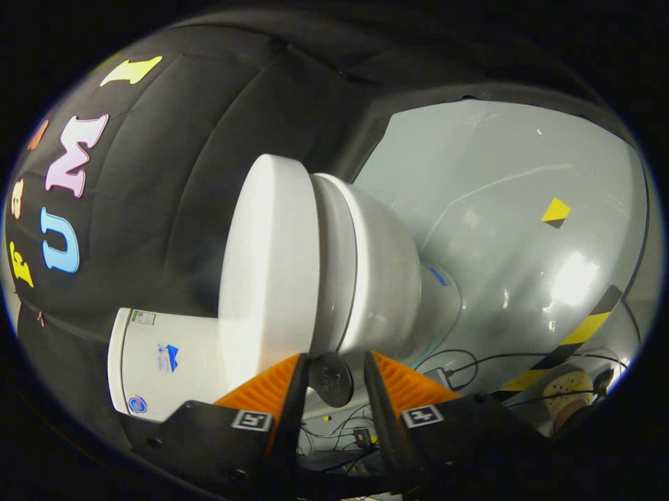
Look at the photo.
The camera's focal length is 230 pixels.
Say whether the pale grey glossy floor at (x=511, y=209) is located less than 100 mm from the camera that shot this. True or false?
=> False.
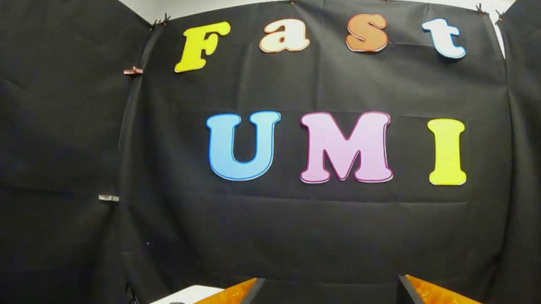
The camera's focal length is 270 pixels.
Say whether the toilet tank at (x=172, y=302) is located less than 900 mm from the camera that shot this. True or false?
=> True.
